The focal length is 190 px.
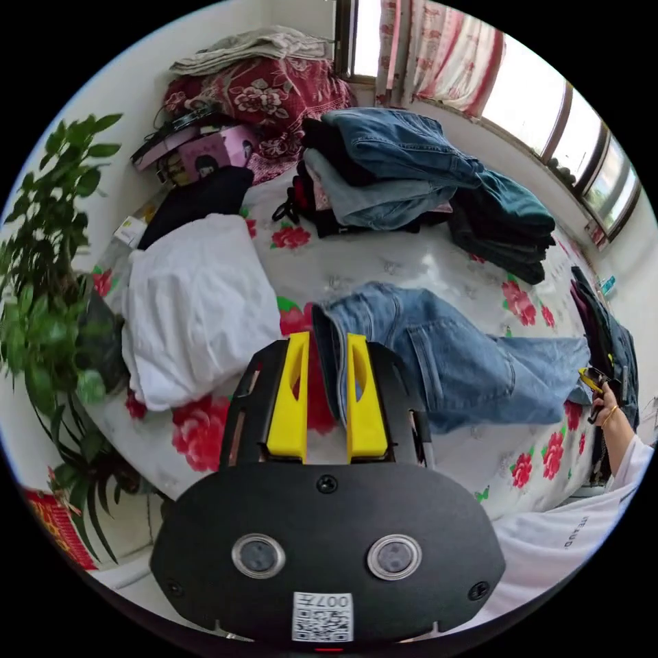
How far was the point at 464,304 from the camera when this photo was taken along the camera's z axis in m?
0.398

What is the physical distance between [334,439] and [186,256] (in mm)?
387

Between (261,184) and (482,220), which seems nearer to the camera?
(482,220)

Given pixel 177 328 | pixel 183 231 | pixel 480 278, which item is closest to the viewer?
pixel 177 328

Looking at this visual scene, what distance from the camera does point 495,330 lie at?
1.243ft

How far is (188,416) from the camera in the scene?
276 mm

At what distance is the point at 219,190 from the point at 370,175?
0.412 metres

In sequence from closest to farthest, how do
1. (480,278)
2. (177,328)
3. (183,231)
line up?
1. (177,328)
2. (183,231)
3. (480,278)

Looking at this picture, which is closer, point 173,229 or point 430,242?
point 173,229

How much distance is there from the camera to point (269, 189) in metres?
0.531

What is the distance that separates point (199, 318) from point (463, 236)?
65.8 centimetres

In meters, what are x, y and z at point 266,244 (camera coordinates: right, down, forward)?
(-0.161, -0.220, 0.427)

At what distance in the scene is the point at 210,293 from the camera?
0.778 ft

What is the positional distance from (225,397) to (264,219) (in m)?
0.462

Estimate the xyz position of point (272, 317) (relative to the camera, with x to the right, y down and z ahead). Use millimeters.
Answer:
(-88, -25, 271)

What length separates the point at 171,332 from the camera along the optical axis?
0.220m

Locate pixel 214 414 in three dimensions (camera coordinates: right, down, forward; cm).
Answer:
(-20.8, 14.0, 28.4)

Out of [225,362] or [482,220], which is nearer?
[225,362]

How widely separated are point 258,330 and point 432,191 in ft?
1.657

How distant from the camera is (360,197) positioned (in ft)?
1.159

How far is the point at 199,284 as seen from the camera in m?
0.234

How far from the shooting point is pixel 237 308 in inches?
9.91

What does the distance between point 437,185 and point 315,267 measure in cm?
37.2
